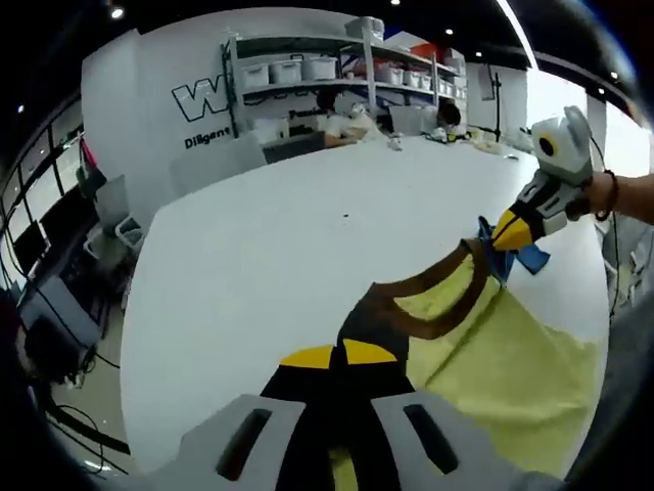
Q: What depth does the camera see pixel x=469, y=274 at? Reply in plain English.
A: Seen from the camera, pixel x=469, y=274 lies at a depth of 18.0 cm.
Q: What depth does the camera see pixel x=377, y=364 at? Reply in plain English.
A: Seen from the camera, pixel x=377, y=364 lies at a depth of 7.9 cm.
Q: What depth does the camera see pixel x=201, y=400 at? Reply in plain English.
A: Seen from the camera, pixel x=201, y=400 lies at a depth of 15.7 cm.
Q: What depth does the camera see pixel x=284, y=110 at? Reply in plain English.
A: Seen from the camera, pixel x=284, y=110 lies at a depth of 225.2 cm.
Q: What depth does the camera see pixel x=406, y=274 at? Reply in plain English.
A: Seen from the camera, pixel x=406, y=274 lies at a depth of 29.0 cm.
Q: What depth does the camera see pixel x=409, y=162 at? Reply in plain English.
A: Seen from the camera, pixel x=409, y=162 lies at a depth of 73.0 cm.
